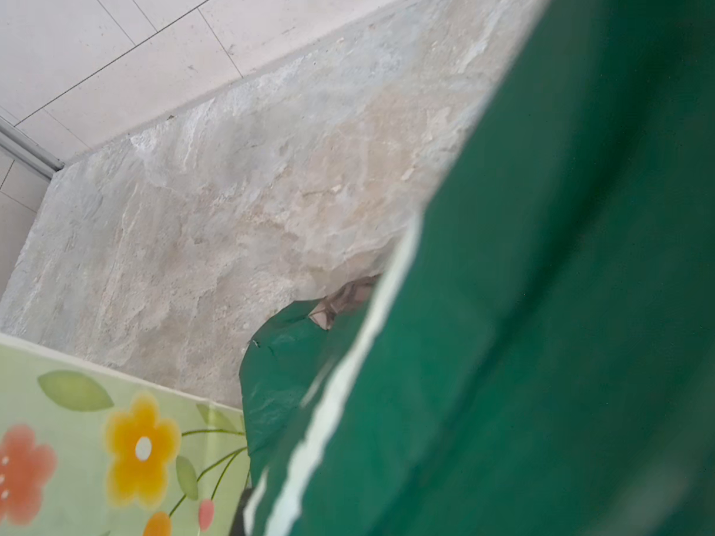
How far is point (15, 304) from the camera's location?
439 millimetres

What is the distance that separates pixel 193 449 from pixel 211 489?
0.99 inches

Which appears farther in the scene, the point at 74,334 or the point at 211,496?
the point at 74,334

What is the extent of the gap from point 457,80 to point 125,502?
0.323 meters

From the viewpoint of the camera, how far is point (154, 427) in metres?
0.163

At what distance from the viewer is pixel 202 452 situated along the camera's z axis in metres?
0.191

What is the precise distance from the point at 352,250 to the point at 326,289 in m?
0.031

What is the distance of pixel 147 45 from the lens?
1.419ft

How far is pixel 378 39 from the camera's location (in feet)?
1.222

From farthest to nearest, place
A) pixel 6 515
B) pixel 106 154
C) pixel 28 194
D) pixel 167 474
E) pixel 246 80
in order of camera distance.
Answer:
pixel 28 194, pixel 106 154, pixel 246 80, pixel 167 474, pixel 6 515

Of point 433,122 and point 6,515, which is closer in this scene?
point 6,515

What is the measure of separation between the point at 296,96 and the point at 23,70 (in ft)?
1.299

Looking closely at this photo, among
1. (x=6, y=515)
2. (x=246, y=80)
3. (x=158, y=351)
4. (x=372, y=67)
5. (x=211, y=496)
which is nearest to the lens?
(x=6, y=515)

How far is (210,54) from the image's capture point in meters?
0.447

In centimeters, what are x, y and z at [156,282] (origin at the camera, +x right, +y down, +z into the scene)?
(-19.6, 1.3, 35.1)

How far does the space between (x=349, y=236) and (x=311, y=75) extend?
7.39 inches

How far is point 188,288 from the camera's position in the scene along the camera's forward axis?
331 millimetres

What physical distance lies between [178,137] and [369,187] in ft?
0.911

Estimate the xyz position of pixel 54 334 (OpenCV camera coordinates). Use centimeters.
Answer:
(-33.9, 7.0, 37.9)

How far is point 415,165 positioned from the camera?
297mm

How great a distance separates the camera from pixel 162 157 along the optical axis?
1.441 feet

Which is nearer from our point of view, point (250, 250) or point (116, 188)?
point (250, 250)

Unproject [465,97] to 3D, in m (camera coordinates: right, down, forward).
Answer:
(0.070, -0.111, 0.307)
